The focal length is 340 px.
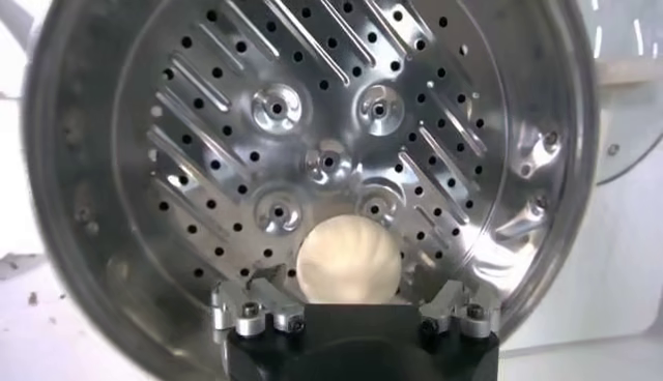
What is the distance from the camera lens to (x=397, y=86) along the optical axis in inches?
9.40

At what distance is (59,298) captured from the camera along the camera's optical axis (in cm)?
37.8

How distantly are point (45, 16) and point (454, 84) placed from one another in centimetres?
23.2

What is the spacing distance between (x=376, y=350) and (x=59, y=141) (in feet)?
0.575

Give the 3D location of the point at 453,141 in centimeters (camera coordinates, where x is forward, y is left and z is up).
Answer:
(25.6, -8.9, 3.8)

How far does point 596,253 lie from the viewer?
48.5 cm

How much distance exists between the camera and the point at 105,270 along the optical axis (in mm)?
182

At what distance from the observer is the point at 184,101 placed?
0.715 feet

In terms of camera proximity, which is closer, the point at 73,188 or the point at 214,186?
the point at 73,188

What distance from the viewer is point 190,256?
238mm

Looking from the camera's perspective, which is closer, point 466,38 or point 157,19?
point 157,19

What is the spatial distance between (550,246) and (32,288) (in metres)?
0.500

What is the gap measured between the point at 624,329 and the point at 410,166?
0.536 metres

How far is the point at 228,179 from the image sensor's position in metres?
0.233

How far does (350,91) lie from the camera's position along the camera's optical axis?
0.767 ft

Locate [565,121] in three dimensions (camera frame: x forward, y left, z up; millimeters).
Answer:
(206, -141, 43)

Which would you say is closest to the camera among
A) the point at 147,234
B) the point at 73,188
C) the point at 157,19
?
the point at 73,188

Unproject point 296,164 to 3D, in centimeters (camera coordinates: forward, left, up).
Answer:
(23.9, 2.7, 2.0)

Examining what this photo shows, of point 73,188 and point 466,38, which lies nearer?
point 73,188

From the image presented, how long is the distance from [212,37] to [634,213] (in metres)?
0.583

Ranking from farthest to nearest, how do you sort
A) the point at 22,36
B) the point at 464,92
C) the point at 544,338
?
the point at 544,338, the point at 22,36, the point at 464,92

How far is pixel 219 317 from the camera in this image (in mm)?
157

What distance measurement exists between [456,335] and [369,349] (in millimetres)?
41
